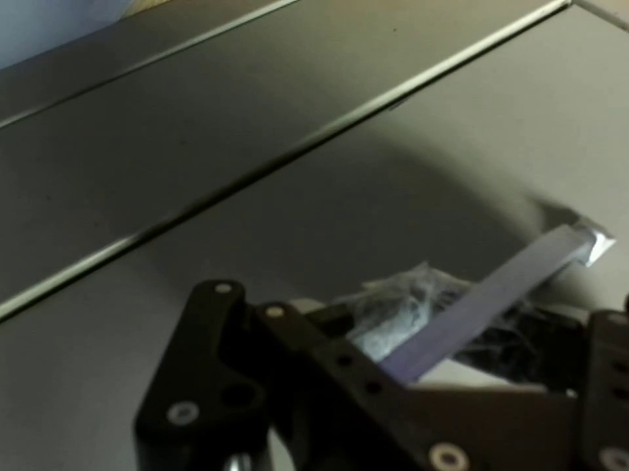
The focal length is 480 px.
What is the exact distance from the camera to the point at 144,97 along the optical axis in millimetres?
214

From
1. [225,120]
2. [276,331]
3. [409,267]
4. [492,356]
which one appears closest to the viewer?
[276,331]

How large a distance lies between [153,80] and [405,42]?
4.64 inches

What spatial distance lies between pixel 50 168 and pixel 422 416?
180 mm

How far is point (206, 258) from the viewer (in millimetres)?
171

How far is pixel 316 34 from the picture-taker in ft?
0.76

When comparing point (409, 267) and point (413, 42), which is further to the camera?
point (413, 42)

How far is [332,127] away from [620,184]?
0.369 ft

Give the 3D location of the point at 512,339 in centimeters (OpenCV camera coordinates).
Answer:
(5.3, 2.8, 13.0)

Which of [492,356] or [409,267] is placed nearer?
[492,356]

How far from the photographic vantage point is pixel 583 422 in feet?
0.24

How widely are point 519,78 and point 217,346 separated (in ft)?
0.60

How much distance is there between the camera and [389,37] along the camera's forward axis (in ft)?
0.75

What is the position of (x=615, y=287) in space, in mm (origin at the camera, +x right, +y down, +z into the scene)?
(99, 17, 158)

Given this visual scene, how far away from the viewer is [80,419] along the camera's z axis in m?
0.14

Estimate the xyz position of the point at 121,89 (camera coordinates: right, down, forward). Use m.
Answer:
(-0.087, -0.066, 0.218)

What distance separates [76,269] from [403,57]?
0.540 ft

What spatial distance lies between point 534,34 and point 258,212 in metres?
0.16

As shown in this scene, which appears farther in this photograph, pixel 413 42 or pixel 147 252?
pixel 413 42

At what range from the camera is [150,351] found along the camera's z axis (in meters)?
0.15

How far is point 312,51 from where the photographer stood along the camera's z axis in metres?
0.23

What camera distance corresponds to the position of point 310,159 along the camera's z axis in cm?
19.3

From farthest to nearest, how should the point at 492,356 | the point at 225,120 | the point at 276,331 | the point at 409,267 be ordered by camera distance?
the point at 225,120 > the point at 409,267 > the point at 492,356 > the point at 276,331
